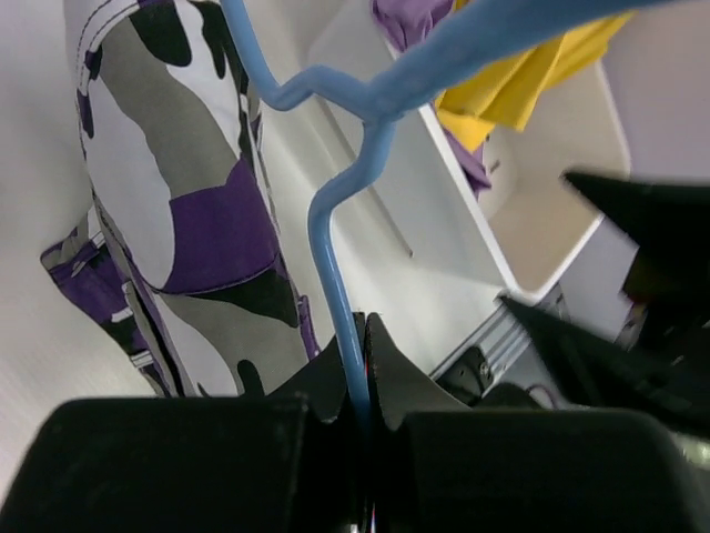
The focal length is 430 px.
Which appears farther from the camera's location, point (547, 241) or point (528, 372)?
point (528, 372)

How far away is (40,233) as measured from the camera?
34.5cm

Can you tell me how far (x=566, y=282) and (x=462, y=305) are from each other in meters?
0.231

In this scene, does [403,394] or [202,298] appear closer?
[403,394]

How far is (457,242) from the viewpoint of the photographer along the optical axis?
1.435 ft

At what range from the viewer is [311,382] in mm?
88

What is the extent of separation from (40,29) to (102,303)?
0.733 ft

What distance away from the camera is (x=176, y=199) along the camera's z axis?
16.3 cm

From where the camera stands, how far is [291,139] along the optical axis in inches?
18.16

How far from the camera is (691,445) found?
0.184 m

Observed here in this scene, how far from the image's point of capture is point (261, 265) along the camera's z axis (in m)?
0.176

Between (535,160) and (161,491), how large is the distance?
0.644m

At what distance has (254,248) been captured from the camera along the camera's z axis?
0.174 m

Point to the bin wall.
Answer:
(555, 167)

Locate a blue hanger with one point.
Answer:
(323,239)

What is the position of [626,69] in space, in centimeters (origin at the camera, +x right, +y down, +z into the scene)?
(30.4, -22.6, 49.0)

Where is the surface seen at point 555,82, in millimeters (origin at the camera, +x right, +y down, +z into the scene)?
(227, -215, 502)

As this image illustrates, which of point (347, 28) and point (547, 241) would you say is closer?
point (347, 28)

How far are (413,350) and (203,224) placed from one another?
17.30 inches
